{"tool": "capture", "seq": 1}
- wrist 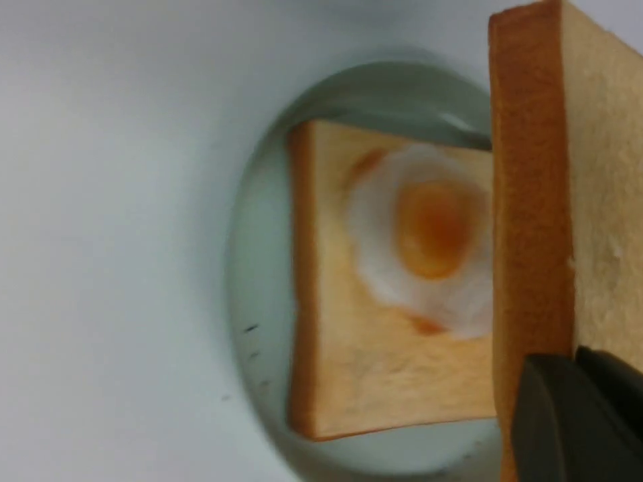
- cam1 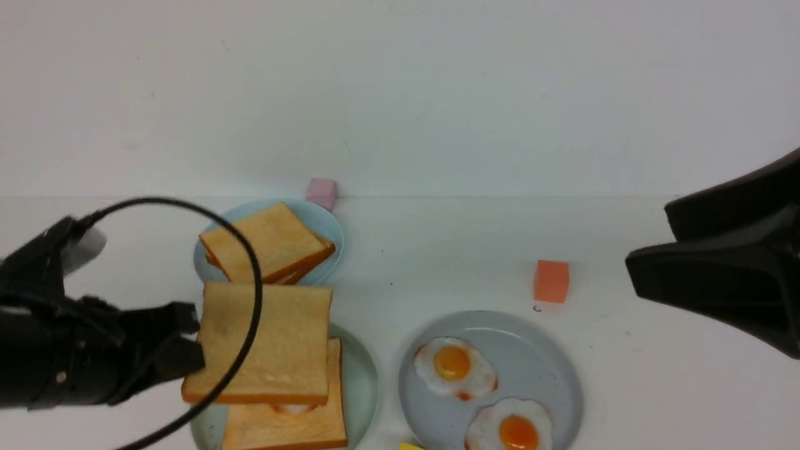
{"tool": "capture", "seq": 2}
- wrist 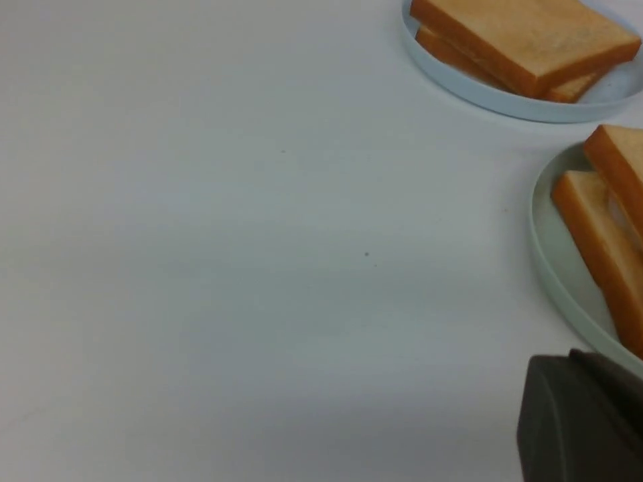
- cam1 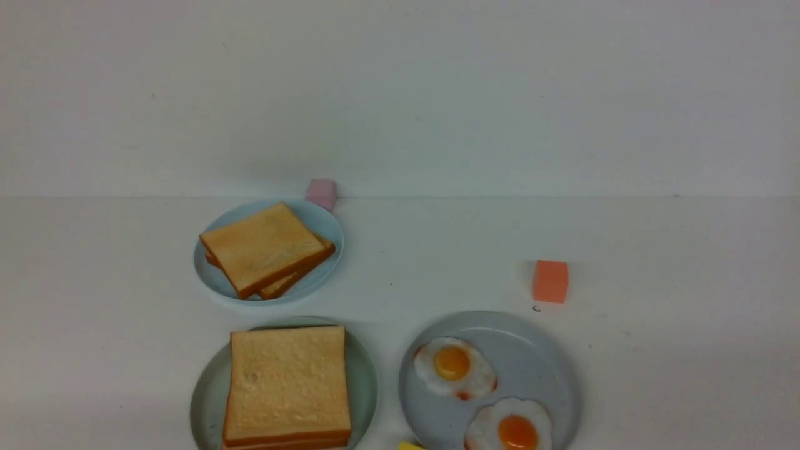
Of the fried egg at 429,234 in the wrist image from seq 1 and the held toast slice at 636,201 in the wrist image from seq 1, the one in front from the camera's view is the held toast slice.
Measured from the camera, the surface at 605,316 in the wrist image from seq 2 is 28 cm away.
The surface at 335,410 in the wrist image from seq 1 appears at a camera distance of 21 cm.
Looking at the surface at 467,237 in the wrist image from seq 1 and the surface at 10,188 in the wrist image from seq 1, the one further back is the surface at 467,237 in the wrist image from seq 1.
